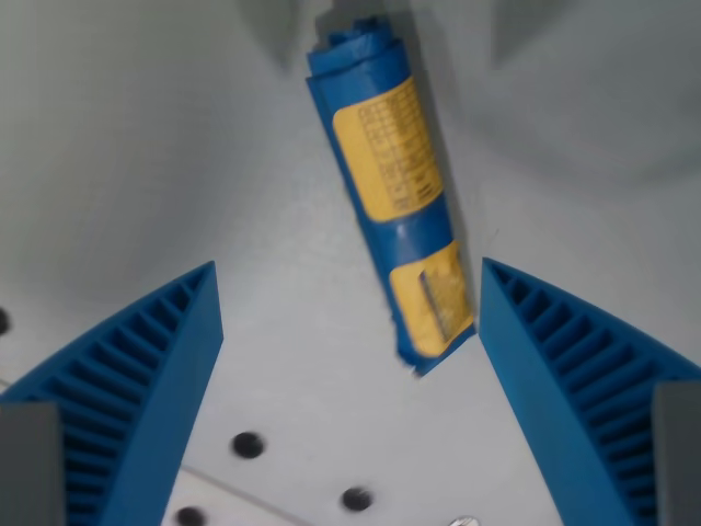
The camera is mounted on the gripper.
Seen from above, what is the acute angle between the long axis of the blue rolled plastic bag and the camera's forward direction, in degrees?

17

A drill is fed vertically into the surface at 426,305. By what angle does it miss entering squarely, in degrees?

1

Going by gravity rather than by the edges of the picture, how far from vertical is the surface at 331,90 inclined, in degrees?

56

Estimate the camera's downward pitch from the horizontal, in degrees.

66

